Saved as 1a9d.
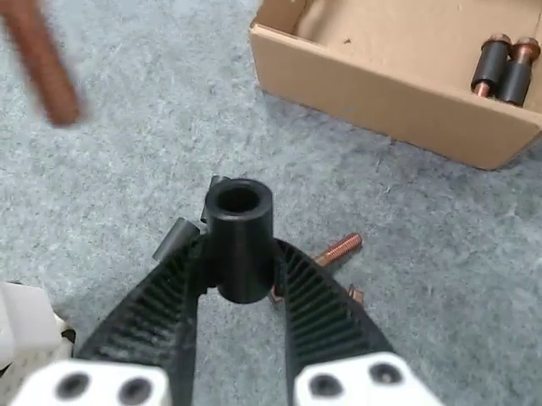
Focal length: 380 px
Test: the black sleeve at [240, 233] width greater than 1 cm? yes
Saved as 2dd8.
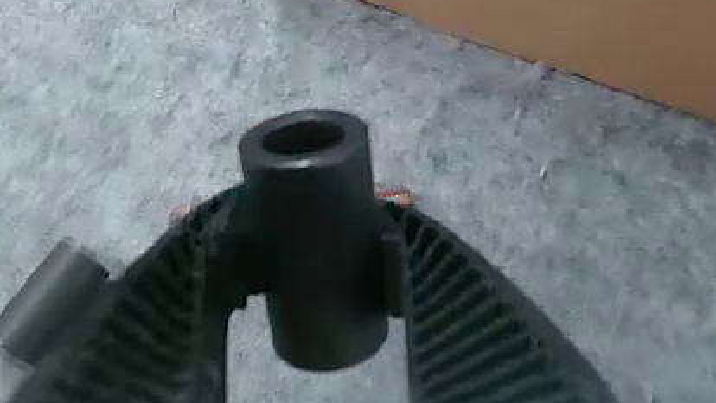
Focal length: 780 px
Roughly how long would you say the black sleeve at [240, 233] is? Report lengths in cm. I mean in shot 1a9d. That's around 4.2 cm.
